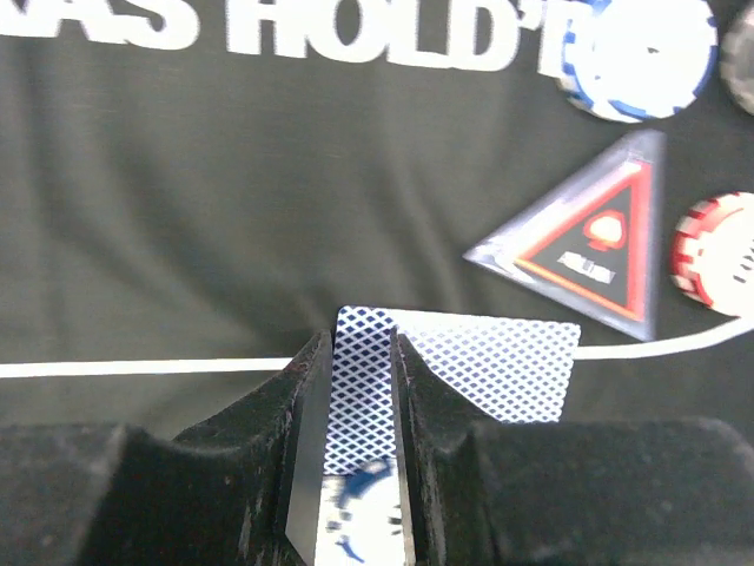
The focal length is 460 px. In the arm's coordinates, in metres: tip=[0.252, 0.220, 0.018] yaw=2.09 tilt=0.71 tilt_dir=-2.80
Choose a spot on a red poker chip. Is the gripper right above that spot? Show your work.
Red poker chip: pixel (713, 247)
Where the gripper would land: (360, 342)
Gap right in the picture ≈ 0.126 m
Gap up in the picture ≈ 0.028 m
Picture right, in the arm's axes = (cos(yaw), sin(yaw)) = (cos(2.09), sin(2.09)) = (-0.496, 0.868)
Picture up, in the arm's axes = (-sin(yaw), cos(yaw)) = (-0.868, -0.496)
Move = gap right × picture right + gap up × picture up = 0.126 × (-0.496, 0.868) + 0.028 × (-0.868, -0.496) = (-0.087, 0.095) m
Target = tip + move = (0.252, 0.220) + (-0.087, 0.095) = (0.165, 0.315) m
Distance to move = √((-0.087)² + 0.095²) = 0.129 m
Lined up (within 0.02 m)? 0.129 ≥ 0.02, so no
